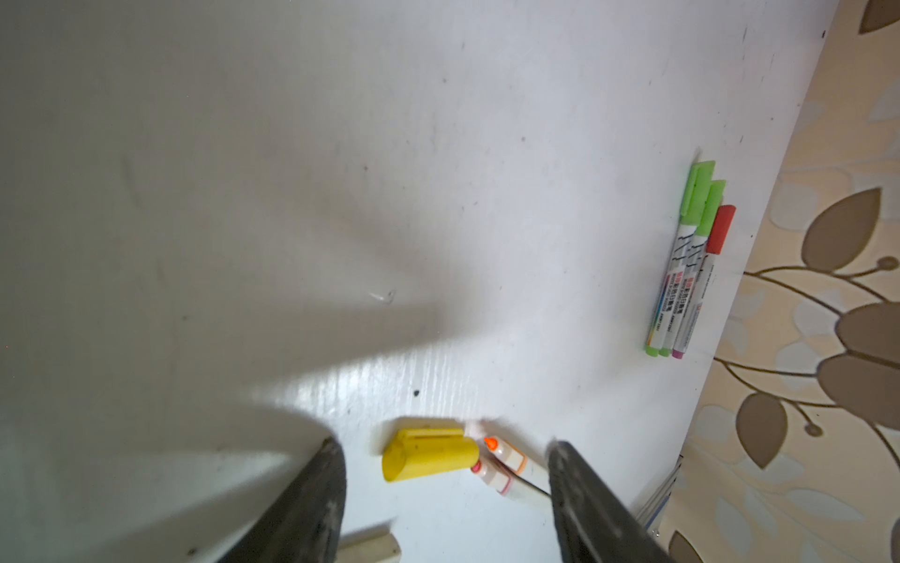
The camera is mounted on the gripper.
Query: If the arm slides the green pen cap at (x=717, y=188) to the right in the image, does that move it away from or toward the yellow cap at (x=423, y=452)?
Result: Away from.
Query: Discarding the one that sits higher in the picture, which of the green pen cap at (x=717, y=188) or the yellow cap at (x=423, y=452) is kept?
Result: The yellow cap.
Query: Moving at the same steady speed straight from the camera, which could the gripper reach first, the green pen cap at (x=717, y=188) or the yellow cap at (x=423, y=452)?
Result: The yellow cap.
Query: If a depth map placed the green pen cap at (x=717, y=188) at the distance where the yellow cap at (x=423, y=452) really is, would the mapped distance for the green pen cap at (x=717, y=188) be too high or too low?
Result: Too low.
Query: If a tape measure were stretched from the green pen cap at (x=717, y=188) to the yellow cap at (x=423, y=452), which way would it unroll in the image, left or right?
Result: Left.
Query: Trimming the picture strip by strip from its bottom, does the green pen cap at (x=717, y=188) survive longer than the yellow cap at (x=423, y=452)?
Result: Yes.
